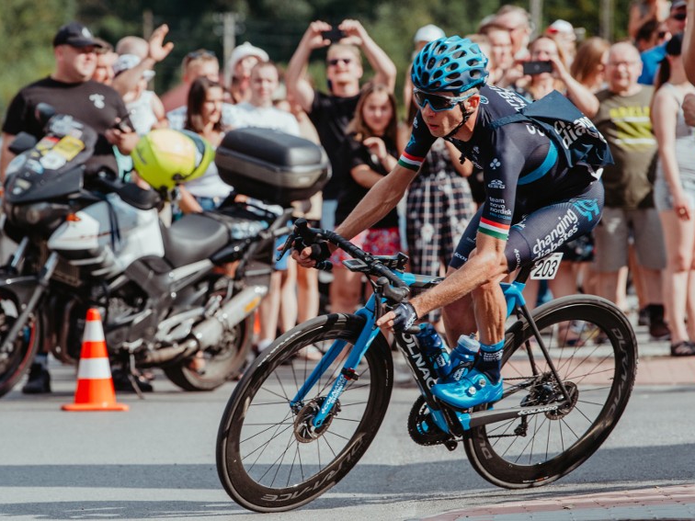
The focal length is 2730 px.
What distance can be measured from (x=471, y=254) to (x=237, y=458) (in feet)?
4.22

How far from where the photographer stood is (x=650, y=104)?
67.3 ft

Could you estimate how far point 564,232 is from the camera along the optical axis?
37.0 ft

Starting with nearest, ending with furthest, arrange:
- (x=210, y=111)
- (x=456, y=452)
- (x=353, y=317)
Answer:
1. (x=353, y=317)
2. (x=456, y=452)
3. (x=210, y=111)

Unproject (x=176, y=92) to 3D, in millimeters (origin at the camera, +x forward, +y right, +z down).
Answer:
(65807, -4133, -4056)

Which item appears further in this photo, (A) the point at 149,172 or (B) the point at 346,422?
(A) the point at 149,172

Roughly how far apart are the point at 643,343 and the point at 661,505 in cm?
1220

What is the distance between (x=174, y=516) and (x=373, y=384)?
1.02 metres

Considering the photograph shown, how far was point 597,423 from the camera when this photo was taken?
12134 millimetres

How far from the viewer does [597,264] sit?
21.1 m

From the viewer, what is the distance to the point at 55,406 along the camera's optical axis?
56.2 ft

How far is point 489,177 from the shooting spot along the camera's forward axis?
34.3ft

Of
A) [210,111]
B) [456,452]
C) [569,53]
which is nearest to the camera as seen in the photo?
[456,452]

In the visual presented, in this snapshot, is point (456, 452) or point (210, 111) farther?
point (210, 111)

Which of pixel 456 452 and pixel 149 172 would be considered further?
pixel 149 172

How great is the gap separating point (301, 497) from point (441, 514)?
90cm

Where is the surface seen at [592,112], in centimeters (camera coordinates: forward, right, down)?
(2006, 180, -109)

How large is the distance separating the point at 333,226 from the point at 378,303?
9.89 m

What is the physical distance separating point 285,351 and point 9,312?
6.66m

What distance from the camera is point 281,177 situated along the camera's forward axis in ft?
57.7

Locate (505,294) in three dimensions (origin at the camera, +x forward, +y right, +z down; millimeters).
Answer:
(11329, 654, 141)

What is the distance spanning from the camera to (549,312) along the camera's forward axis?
38.5ft

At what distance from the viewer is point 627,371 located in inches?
483
